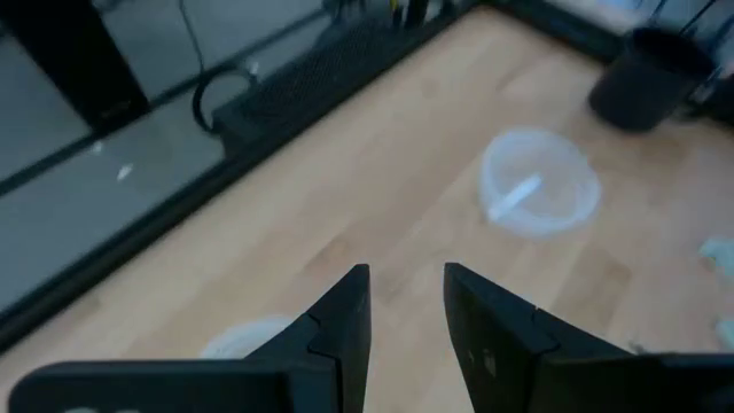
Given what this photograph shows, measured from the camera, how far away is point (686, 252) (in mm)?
360

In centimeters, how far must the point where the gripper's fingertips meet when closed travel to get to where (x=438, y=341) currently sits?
20.7

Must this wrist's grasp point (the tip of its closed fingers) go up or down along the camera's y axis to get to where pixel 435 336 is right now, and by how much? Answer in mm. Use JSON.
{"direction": "down", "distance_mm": 81}

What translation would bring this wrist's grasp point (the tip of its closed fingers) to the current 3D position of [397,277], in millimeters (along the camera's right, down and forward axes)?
(13, 38, 210)

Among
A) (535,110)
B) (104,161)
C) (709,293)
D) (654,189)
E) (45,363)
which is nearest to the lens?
(45,363)

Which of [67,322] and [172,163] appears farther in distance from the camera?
[172,163]

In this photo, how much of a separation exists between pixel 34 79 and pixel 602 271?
2003 millimetres

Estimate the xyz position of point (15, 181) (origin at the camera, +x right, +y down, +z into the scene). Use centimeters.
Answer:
(-121.1, -9.7, 125.5)

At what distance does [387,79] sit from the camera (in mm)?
460

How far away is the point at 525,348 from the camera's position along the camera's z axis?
6.1 cm

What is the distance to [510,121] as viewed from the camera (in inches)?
17.35

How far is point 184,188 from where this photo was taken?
334 millimetres

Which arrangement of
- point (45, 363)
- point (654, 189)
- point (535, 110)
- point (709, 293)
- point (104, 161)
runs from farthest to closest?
point (104, 161) > point (535, 110) > point (654, 189) > point (709, 293) > point (45, 363)

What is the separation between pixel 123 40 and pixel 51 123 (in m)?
0.56

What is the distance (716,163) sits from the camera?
1.422 ft

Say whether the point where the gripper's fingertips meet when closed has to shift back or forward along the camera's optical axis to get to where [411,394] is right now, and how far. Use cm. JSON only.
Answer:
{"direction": "forward", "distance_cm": 16.1}

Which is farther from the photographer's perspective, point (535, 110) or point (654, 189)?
point (535, 110)

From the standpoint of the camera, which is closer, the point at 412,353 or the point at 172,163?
the point at 412,353

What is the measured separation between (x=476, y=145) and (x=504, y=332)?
1.213 feet

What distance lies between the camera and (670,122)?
463 millimetres

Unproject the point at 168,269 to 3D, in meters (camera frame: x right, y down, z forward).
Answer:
(-0.165, 0.048, 0.302)

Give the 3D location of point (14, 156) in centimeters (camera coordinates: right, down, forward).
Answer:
(-124.4, -18.8, 128.5)

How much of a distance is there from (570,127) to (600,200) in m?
0.10

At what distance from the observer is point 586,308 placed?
320 mm

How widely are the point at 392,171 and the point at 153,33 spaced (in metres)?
1.87

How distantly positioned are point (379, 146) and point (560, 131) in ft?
0.73

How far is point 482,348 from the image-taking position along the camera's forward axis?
3.09 inches
